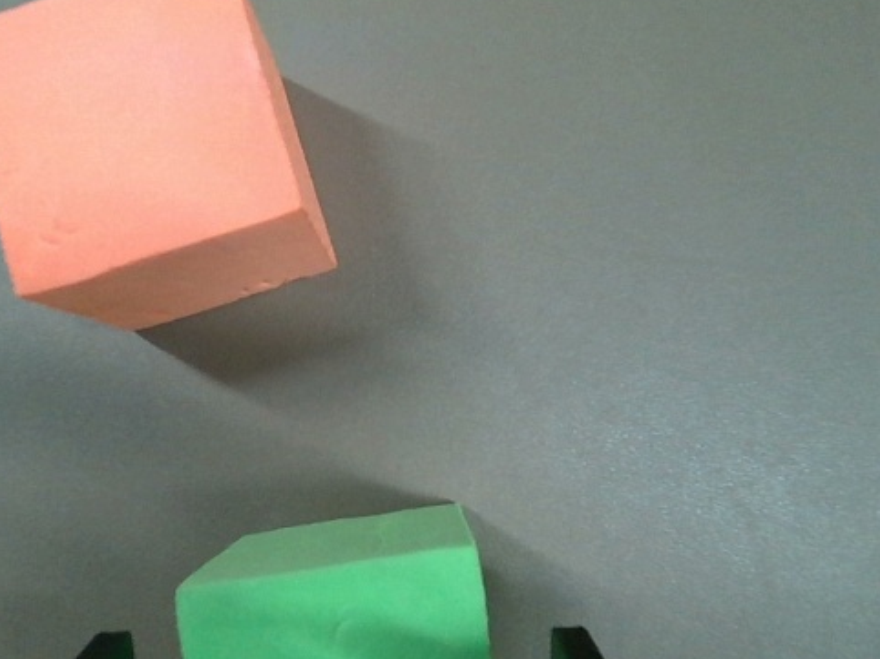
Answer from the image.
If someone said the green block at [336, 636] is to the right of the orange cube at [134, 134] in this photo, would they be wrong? No
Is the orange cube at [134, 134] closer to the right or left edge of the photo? Left
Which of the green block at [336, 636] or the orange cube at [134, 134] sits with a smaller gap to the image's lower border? The green block
